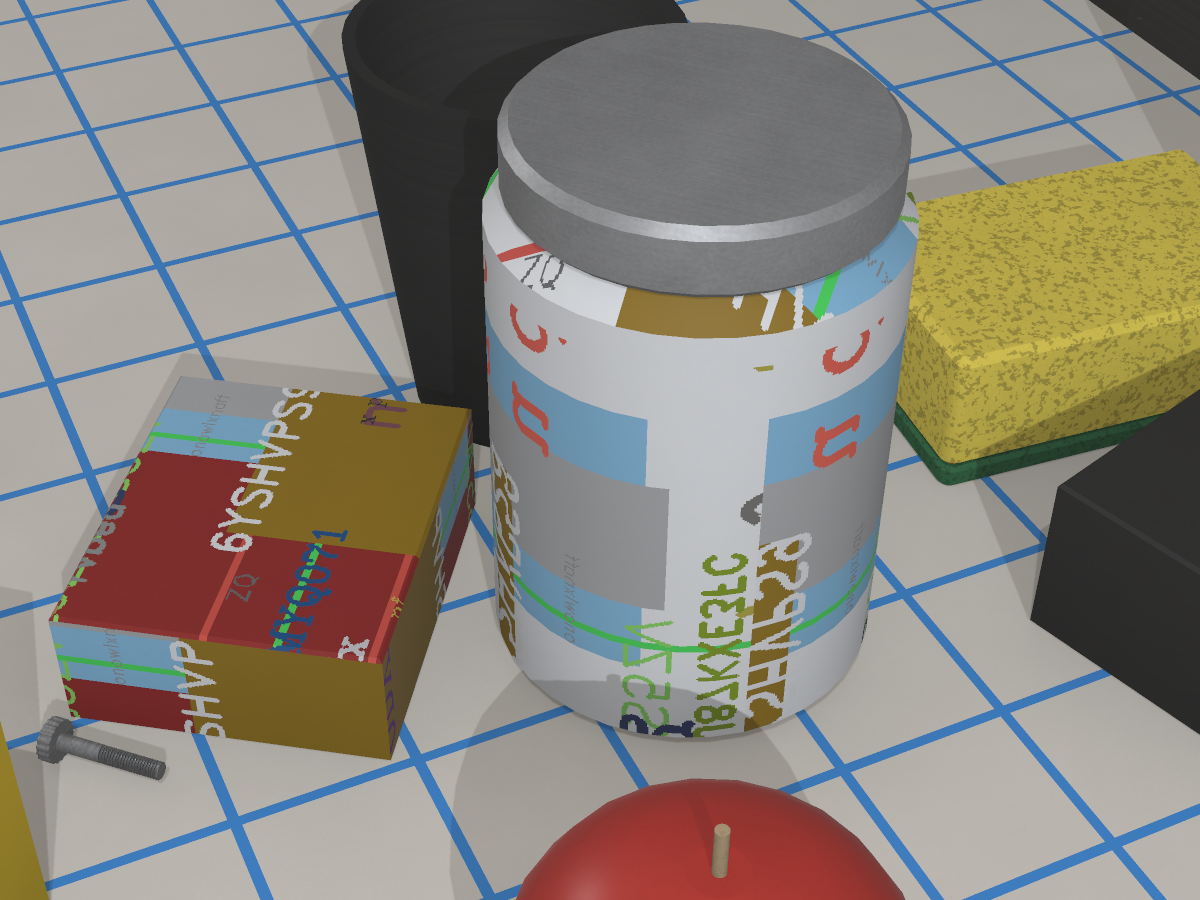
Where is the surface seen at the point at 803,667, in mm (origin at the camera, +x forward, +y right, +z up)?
(413, 42, -45)

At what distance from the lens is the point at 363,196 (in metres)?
0.584

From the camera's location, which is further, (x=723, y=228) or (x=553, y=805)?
(x=553, y=805)

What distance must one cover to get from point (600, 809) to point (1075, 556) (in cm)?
14.4

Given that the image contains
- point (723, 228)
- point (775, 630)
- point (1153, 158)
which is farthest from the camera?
point (1153, 158)

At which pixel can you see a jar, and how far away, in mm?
[693,369], 353 mm

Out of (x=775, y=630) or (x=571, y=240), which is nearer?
(x=571, y=240)

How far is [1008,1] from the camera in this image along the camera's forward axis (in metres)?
0.681

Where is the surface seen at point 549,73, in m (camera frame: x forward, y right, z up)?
(0.380, -0.010, 0.072)

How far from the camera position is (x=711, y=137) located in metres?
0.362

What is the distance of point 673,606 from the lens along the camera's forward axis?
39.1 cm

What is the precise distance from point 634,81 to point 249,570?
0.429ft

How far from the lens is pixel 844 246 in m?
0.350

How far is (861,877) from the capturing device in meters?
0.320

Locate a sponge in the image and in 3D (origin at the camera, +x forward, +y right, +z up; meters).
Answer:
[1051,315], at (0.476, 0.108, 0.032)

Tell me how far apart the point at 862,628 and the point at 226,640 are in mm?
136

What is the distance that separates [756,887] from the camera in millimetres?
310

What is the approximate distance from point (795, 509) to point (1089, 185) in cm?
18.5

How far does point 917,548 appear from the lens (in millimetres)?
470
